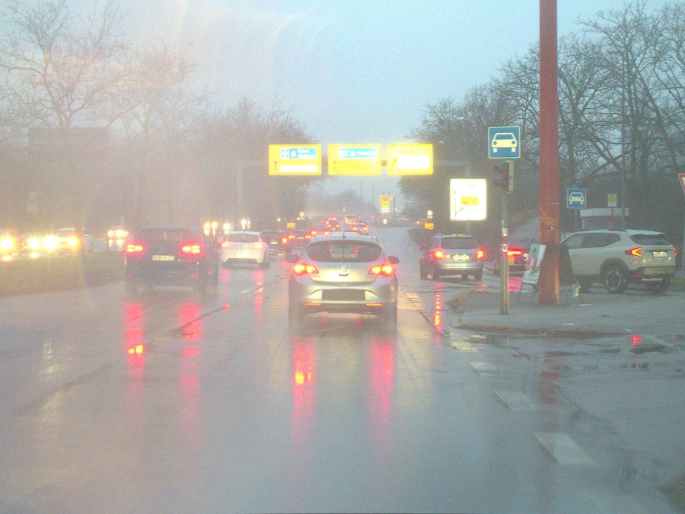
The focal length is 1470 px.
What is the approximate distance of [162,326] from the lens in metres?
32.4

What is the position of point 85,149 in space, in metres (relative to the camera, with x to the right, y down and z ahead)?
(-10.46, -4.37, 59.87)

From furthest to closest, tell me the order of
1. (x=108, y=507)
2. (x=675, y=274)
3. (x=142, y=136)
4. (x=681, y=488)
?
1. (x=142, y=136)
2. (x=675, y=274)
3. (x=681, y=488)
4. (x=108, y=507)

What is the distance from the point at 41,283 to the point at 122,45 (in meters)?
26.3

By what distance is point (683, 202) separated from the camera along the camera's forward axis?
3967 cm

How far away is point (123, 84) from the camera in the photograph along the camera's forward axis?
5948cm

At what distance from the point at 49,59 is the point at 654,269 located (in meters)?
31.3

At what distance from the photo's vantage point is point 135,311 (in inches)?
1268

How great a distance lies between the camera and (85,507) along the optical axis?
8.09 meters

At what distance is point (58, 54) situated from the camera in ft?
194

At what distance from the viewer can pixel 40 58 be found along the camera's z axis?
59324 mm

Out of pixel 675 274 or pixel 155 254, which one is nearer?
pixel 155 254

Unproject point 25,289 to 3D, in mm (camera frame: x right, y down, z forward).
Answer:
(-6991, 713, 32376)

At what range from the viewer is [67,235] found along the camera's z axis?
7751 cm

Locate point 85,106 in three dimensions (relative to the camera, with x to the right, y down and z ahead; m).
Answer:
(-10.40, -6.04, 59.45)

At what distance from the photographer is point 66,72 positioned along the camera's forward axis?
55.3m

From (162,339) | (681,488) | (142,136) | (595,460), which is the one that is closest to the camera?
(681,488)

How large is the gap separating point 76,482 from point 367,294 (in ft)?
46.0

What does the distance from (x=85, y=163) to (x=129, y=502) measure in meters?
52.9

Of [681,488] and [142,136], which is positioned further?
[142,136]

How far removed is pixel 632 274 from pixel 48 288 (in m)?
14.2

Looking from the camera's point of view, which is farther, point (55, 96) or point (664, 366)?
point (55, 96)

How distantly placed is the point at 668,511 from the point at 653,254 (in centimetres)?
2827
